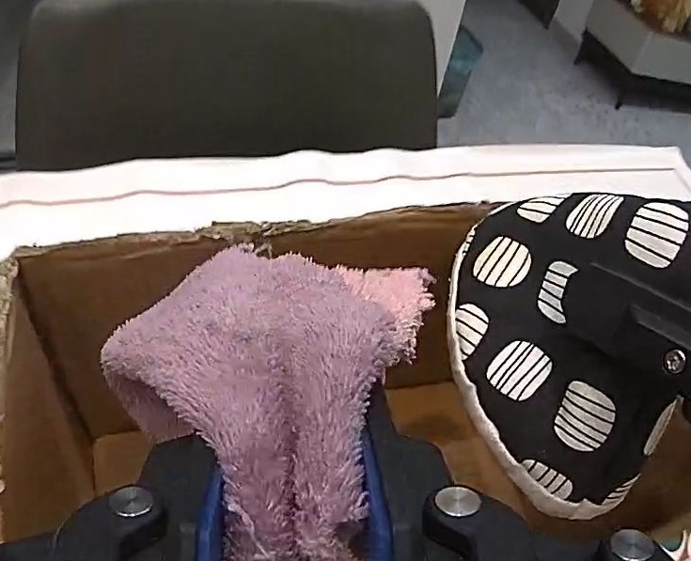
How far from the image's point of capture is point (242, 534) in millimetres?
88

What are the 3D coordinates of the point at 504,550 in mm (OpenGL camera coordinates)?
(21, -35, -68)

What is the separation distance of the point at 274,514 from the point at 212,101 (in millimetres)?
428

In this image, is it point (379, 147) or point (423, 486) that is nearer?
point (423, 486)

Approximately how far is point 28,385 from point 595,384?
0.574 ft

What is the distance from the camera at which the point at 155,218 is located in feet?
1.300

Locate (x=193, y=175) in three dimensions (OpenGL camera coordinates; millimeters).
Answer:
(-116, 80, -427)

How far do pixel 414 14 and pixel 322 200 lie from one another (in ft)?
0.643

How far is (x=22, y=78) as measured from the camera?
40.2 centimetres

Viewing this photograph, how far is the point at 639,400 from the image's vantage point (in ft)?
0.422

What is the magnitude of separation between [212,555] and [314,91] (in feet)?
1.490

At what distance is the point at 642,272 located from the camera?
5.01 inches

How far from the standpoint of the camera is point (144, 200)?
0.404m

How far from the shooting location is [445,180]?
0.477 metres

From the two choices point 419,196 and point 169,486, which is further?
point 419,196

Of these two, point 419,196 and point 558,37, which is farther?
point 558,37

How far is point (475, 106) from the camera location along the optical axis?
1926 millimetres
